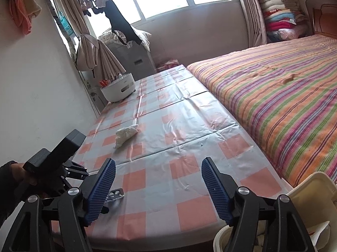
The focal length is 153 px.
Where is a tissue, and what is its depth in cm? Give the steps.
Position in the image: (127, 134)
Edges: (115, 141), (136, 124)
Span in the image = sqrt((136 - 115)^2 + (141 - 124)^2) = 27 px
Physical span: about 8.5 cm
Distance from the camera = focal length * physical span / span in the image = 153 * 8.5 / 27 = 48.2 cm
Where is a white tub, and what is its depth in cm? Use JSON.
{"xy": [118, 90], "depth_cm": 83.9}
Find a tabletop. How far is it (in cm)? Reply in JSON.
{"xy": [181, 134], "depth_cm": 39.3}
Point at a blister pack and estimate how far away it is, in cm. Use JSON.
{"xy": [115, 194], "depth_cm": 28.6}
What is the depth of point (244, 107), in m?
0.419
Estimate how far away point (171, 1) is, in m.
1.708
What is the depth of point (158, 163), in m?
0.333
